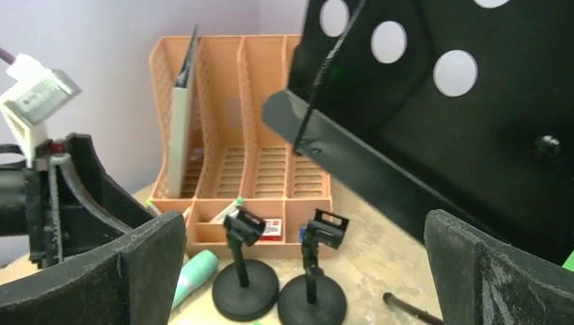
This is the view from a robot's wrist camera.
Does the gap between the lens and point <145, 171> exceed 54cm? Yes
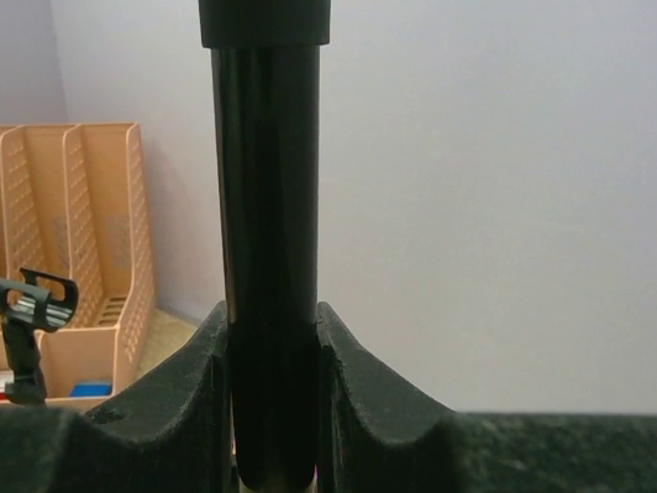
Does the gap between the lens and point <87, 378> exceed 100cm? No
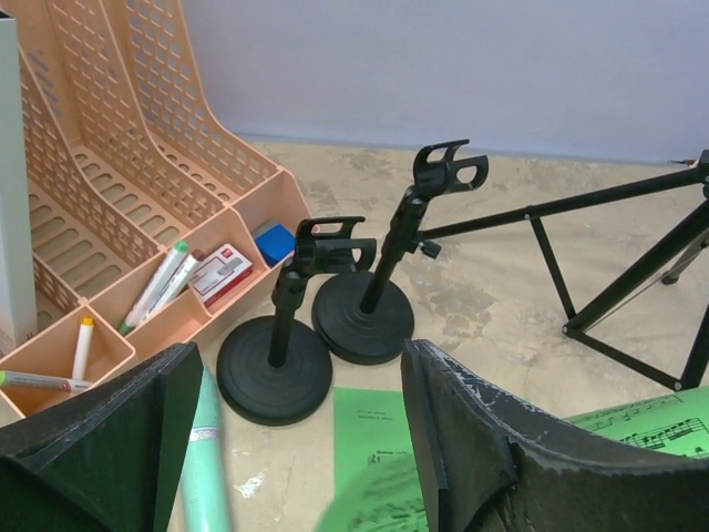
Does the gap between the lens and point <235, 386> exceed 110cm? No
